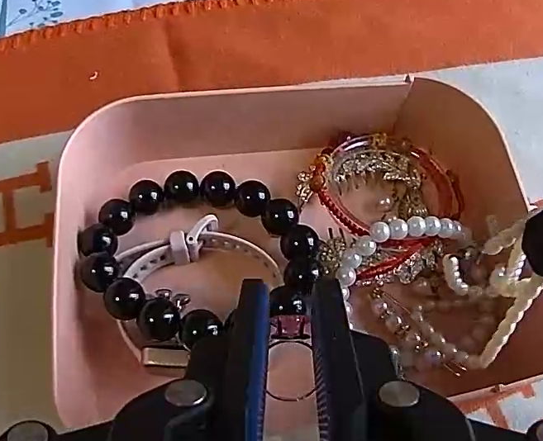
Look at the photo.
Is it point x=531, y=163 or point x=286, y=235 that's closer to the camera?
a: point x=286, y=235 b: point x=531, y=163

a

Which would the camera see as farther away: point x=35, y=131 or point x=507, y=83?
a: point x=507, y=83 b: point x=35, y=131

a

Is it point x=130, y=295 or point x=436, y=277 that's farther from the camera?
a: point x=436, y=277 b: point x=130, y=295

a

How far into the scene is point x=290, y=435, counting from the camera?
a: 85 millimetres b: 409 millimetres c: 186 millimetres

c

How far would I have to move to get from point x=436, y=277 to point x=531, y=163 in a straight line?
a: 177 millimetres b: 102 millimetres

b

